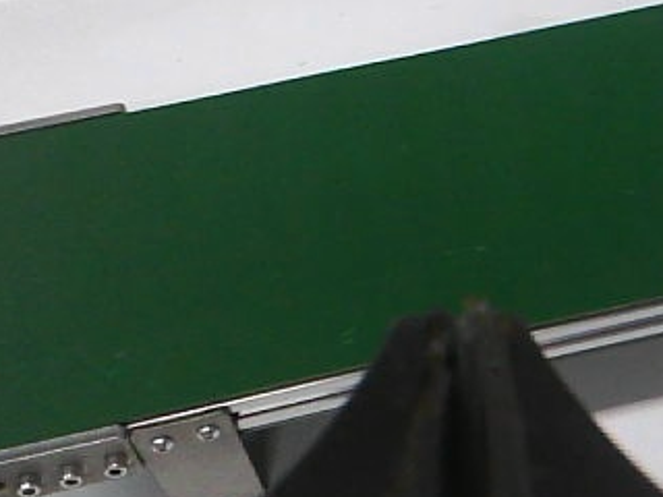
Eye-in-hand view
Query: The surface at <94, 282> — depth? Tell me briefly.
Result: Looks like 39.6 cm.
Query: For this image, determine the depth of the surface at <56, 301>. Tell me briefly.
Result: Its depth is about 39.3 cm.
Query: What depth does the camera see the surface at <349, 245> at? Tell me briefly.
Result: Maybe 38.7 cm.
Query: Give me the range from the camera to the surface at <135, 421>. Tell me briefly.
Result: The depth is 35.7 cm.
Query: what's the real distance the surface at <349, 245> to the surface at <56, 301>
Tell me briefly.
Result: That's roughly 10.8 cm.
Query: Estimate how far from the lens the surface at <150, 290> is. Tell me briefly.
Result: 38.9 cm.
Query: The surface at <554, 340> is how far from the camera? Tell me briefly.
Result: That's 35.6 cm.
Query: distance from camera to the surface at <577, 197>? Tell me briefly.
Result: Somewhere near 38.2 cm.
